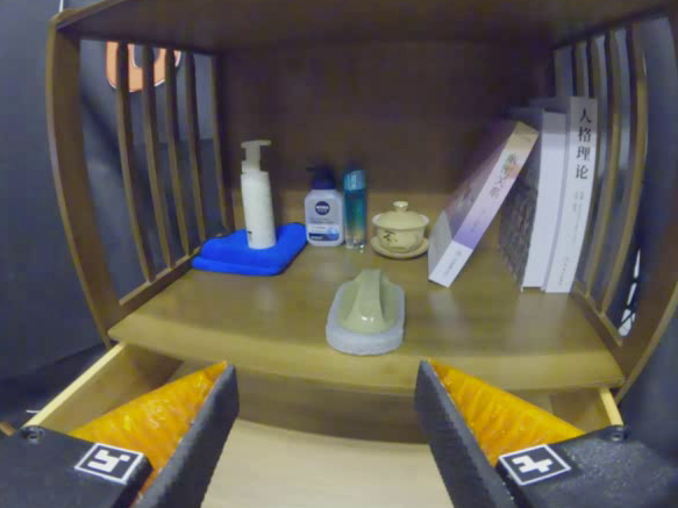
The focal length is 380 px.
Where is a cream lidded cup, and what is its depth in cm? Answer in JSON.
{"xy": [400, 230], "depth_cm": 51.4}
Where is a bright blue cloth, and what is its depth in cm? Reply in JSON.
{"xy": [249, 255], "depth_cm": 51.0}
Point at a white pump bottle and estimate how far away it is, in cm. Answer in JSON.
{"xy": [257, 195], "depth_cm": 54.3}
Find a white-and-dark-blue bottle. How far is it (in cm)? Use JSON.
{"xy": [323, 216], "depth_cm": 57.8}
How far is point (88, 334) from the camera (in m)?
1.01
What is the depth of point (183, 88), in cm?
49.4
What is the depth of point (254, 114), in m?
0.58
